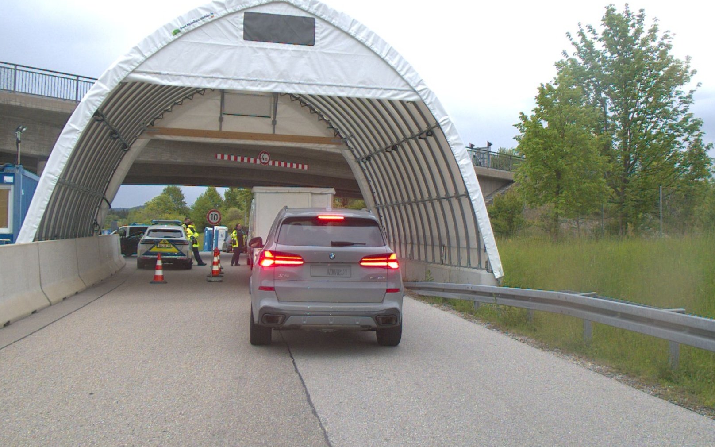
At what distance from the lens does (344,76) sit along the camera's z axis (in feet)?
53.6

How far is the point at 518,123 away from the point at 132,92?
15.4 m

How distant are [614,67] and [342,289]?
26.1 metres

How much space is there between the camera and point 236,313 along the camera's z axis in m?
12.7

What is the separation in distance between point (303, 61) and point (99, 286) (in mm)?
7357

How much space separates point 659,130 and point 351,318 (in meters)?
26.2

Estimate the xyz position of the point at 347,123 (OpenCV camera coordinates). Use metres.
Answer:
(-0.34, -3.31, 24.72)

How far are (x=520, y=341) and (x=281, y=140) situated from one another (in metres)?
17.3

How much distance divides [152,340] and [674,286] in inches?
314

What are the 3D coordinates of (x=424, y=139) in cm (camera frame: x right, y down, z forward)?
(183, -217, 1939)

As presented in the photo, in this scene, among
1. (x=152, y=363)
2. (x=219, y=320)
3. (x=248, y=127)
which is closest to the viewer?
(x=152, y=363)

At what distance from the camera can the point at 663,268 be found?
1246 cm

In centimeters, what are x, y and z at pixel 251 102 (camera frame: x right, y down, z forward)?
(-382, -417, 2580)

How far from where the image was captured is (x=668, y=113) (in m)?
33.5

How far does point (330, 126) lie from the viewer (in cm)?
2646

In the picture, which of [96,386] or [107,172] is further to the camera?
[107,172]

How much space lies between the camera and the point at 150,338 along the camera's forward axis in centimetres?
964

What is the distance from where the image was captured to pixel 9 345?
29.6ft

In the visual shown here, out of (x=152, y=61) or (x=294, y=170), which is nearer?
(x=152, y=61)

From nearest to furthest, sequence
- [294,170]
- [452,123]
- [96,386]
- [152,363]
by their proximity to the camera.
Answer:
[96,386], [152,363], [452,123], [294,170]

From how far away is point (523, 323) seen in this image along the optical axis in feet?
38.8

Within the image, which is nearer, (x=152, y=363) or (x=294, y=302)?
(x=152, y=363)

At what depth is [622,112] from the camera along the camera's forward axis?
108 feet
